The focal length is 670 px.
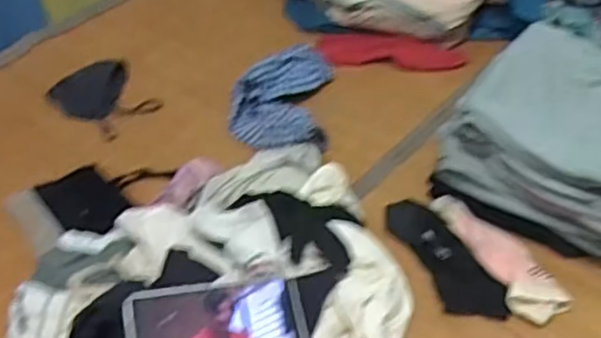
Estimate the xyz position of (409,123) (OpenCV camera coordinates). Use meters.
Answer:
(0.160, -0.066, 0.976)

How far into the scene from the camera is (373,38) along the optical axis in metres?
1.099

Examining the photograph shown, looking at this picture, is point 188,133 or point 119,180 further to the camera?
point 188,133

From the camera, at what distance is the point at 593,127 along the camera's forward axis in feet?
2.486

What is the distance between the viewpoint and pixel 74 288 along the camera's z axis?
74.7 centimetres

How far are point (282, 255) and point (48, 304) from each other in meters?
0.269

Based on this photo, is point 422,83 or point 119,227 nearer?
point 119,227

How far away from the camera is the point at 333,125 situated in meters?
0.991

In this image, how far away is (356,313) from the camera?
0.674 metres

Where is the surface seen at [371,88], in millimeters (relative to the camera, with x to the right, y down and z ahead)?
(110, -124, 1031)

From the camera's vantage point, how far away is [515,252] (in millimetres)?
766

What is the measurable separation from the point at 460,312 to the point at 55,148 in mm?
680

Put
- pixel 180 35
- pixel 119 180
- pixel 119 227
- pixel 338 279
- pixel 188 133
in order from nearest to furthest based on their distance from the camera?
pixel 338 279 → pixel 119 227 → pixel 119 180 → pixel 188 133 → pixel 180 35

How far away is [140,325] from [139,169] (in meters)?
0.377

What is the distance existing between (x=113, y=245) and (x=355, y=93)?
43.7 cm

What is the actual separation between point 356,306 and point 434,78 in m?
0.468

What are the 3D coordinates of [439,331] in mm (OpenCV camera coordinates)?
(151, 176, 720)

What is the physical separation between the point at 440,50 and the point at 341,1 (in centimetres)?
18.1

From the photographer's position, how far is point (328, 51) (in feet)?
3.573

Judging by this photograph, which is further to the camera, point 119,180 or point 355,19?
point 355,19

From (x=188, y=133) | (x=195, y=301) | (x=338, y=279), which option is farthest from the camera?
(x=188, y=133)

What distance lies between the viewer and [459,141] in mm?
792

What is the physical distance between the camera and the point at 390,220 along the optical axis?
0.819m
